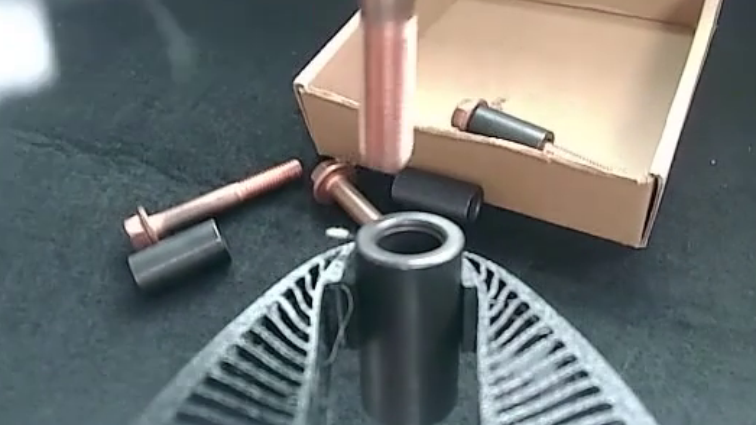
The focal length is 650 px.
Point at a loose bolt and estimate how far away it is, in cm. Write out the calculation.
Position in the image: (216, 198)
Edge pixels: (128, 233), (295, 159)
Span in the image = sqrt((295 - 128)^2 + (233 - 159)^2) = 183 px
Real span: about 7.8 cm
Distance from the camera = focal length * real span / span in the image = 650 * 7.8 / 183 = 27.7 cm
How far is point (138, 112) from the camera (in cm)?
38.1
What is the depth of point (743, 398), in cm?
21.7
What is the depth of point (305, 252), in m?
0.282
